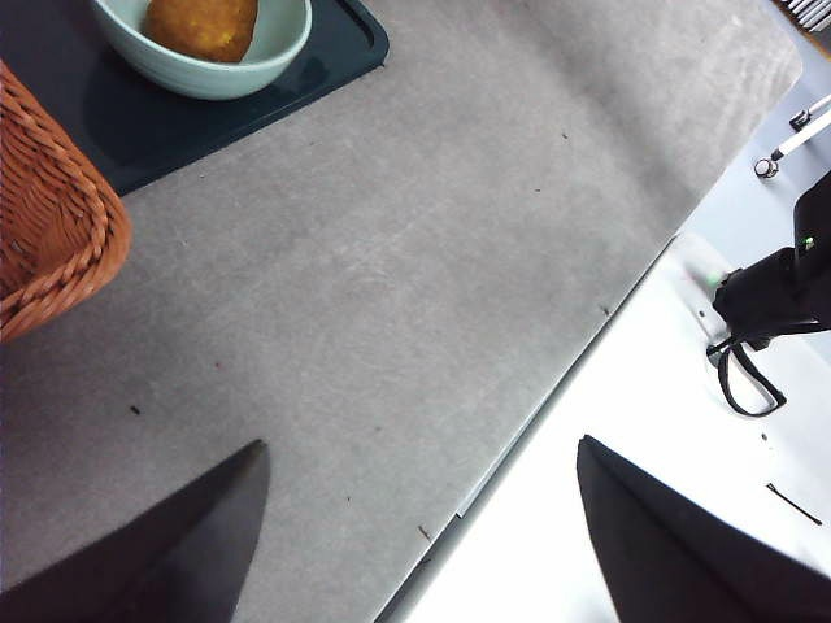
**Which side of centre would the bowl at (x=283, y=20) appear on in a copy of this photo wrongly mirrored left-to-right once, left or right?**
Right.

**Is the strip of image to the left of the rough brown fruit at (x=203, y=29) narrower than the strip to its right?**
Yes.

